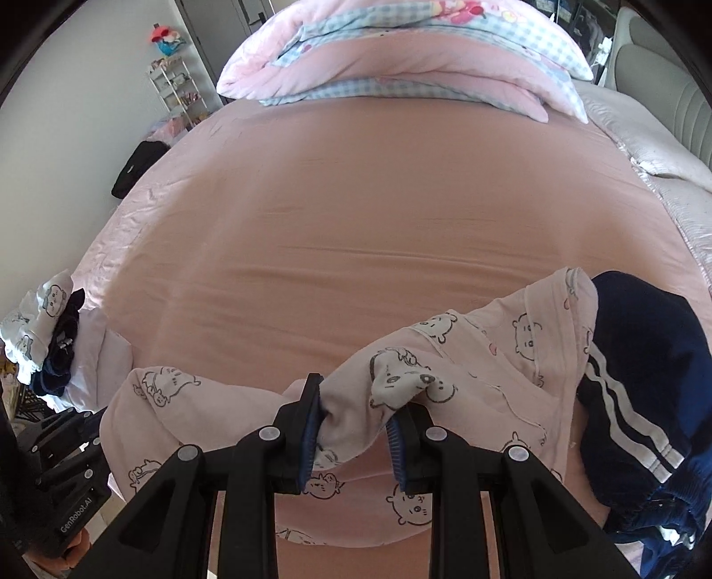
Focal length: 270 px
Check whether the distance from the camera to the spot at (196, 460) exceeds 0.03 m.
Yes

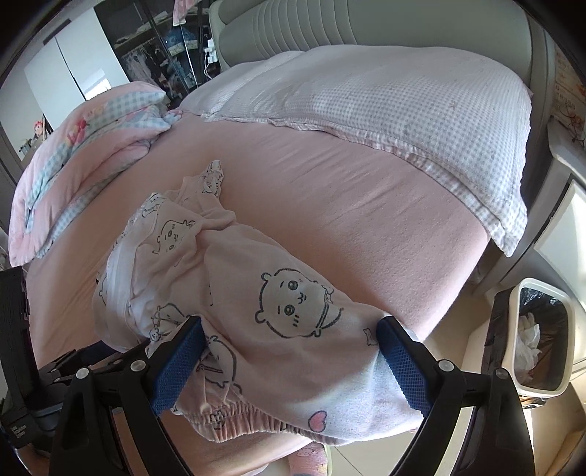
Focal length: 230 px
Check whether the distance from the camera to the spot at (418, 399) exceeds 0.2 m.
No

